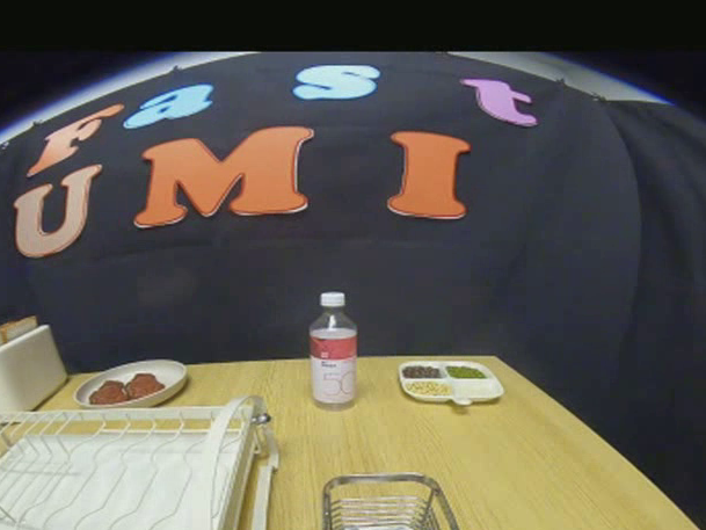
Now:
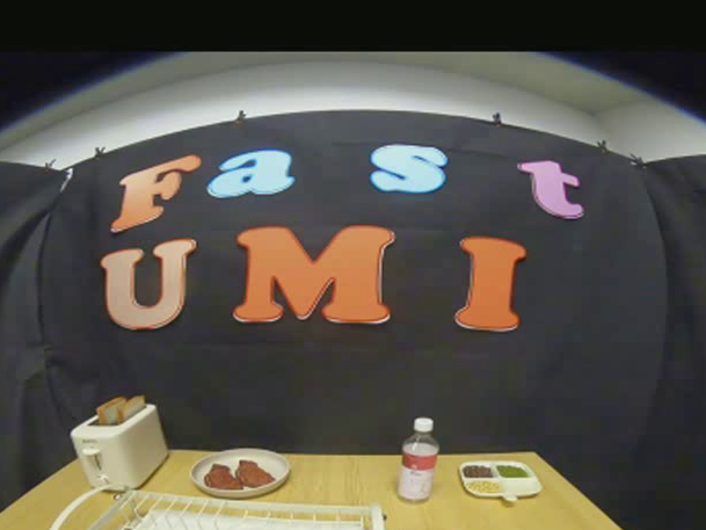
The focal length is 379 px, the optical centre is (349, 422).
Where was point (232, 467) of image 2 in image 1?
[125, 382]
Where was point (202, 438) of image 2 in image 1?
[110, 360]
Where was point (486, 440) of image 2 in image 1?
[434, 340]
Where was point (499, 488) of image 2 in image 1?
[447, 390]
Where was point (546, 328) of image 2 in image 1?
[500, 220]
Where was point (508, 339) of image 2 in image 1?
[453, 228]
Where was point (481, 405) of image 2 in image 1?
[426, 303]
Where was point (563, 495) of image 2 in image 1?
[532, 402]
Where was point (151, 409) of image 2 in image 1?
[42, 330]
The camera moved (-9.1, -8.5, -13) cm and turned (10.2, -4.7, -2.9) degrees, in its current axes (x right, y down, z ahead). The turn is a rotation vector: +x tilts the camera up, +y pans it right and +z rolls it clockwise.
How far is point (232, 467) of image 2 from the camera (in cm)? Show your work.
Match in image 1: (125, 382)
Lens distortion: too large to triangulate
Estimated depth ≈ 76.1 cm
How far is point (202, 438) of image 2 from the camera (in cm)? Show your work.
Match in image 1: (110, 360)
Lens distortion: too large to triangulate
Estimated depth ≈ 92.4 cm
